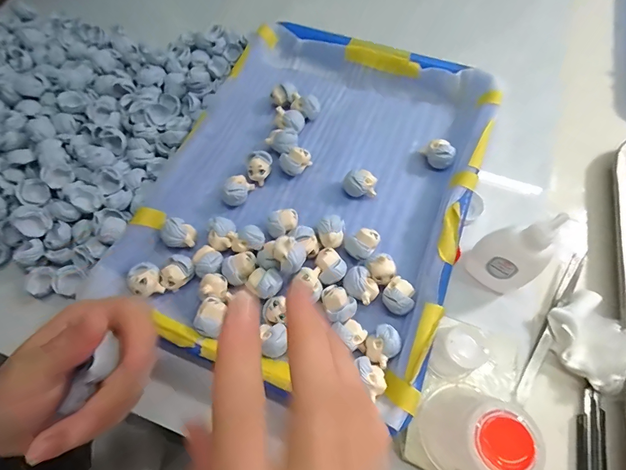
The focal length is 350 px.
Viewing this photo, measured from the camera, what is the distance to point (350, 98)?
0.360 metres

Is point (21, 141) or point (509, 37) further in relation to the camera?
point (509, 37)

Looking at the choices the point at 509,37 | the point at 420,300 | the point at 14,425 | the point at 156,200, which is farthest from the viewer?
the point at 509,37

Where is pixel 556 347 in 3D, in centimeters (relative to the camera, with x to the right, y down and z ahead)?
(18.0, 8.3, 25.8)

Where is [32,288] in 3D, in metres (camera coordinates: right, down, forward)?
(-0.229, 0.044, 0.284)

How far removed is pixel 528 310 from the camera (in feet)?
0.899

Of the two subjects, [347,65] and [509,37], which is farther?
[509,37]

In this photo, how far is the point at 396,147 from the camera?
0.333 metres

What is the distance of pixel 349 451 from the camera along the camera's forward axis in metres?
0.121

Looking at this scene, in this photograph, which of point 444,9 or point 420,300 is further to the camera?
point 444,9

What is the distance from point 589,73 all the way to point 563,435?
14.03 inches

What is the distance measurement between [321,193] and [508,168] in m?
0.180

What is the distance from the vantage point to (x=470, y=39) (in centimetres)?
42.7

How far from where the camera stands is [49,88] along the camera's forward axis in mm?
341

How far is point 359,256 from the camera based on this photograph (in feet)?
0.908

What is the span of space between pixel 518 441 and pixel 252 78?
35.8 cm

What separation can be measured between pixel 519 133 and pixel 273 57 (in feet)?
0.865

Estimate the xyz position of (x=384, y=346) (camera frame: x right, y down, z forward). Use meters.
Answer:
(0.050, 0.078, 0.244)

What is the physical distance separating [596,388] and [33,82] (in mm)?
537

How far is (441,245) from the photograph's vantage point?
0.880 feet

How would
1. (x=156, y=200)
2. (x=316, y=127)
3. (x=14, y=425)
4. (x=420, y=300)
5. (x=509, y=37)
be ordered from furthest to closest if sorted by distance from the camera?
(x=509, y=37) > (x=316, y=127) > (x=156, y=200) > (x=420, y=300) > (x=14, y=425)

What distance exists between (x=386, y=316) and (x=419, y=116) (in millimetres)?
202

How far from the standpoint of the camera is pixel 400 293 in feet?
0.838
